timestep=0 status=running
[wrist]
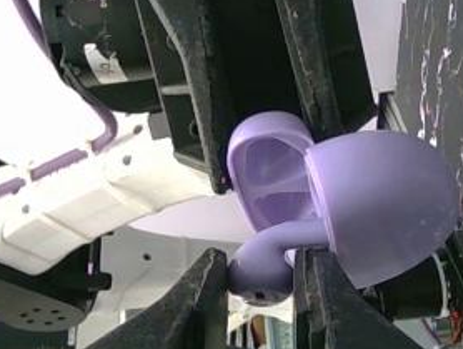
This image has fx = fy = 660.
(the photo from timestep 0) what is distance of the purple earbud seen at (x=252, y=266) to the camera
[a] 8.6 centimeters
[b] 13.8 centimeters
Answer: [b]
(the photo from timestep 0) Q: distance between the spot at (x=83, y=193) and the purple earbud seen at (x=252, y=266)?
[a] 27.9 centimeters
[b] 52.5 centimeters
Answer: [a]
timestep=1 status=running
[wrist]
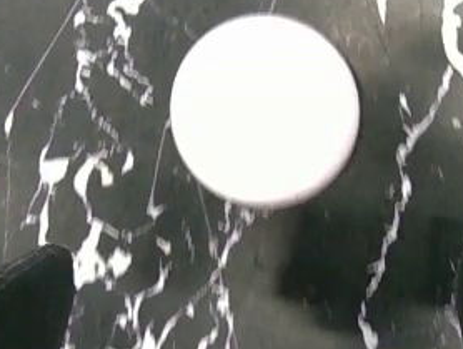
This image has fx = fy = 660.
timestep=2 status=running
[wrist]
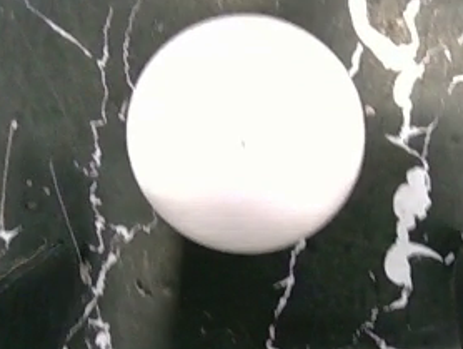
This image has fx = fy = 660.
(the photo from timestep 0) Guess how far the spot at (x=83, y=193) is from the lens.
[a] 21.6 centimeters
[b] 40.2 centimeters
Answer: [b]
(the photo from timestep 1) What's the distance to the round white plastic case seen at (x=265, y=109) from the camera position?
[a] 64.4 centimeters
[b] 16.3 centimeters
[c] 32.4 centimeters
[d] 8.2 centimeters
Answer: [b]
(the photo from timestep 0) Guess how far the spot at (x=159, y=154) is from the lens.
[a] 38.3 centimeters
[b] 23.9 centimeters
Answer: [a]
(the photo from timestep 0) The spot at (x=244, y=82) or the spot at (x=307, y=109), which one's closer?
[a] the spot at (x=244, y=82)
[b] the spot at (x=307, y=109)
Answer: [b]
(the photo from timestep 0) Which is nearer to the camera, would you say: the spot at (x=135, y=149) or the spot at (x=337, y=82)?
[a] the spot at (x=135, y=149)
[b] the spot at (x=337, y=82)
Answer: [b]
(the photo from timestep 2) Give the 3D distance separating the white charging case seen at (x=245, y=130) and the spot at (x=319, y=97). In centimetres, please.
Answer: 1.6 centimeters
